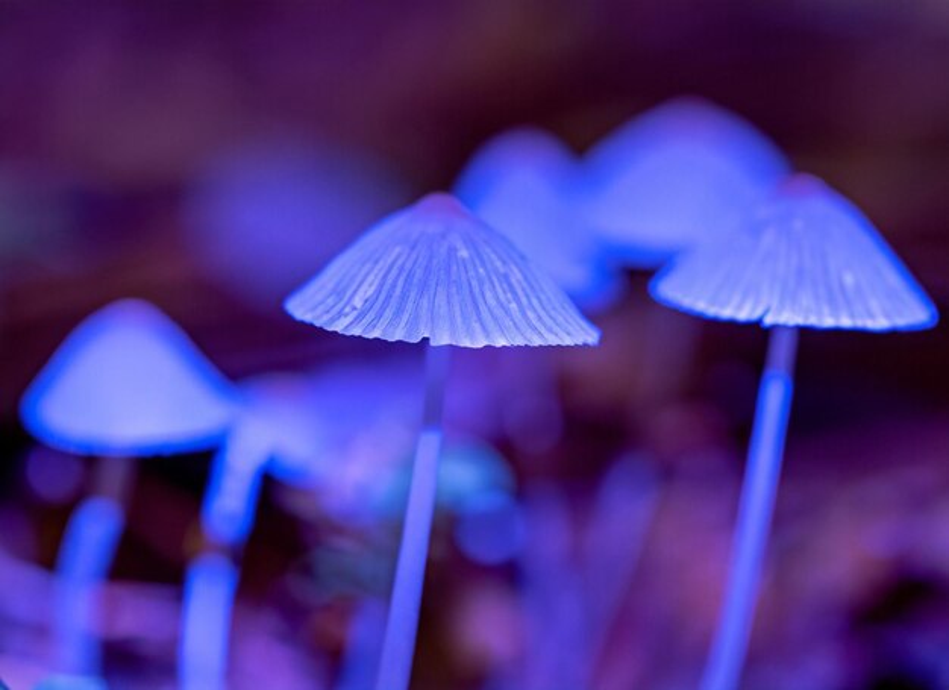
### how wide would u say the mushroom at (117,425) is
Report lengths in millimetres.
17 millimetres.

### Actual length of the mushroom cap at (440,285), please. Report lengths in millimetres.
21 millimetres.

### Give me the longest visible dimension of the mushroom at (117,425). Report lengths in millimetres.
31 millimetres.

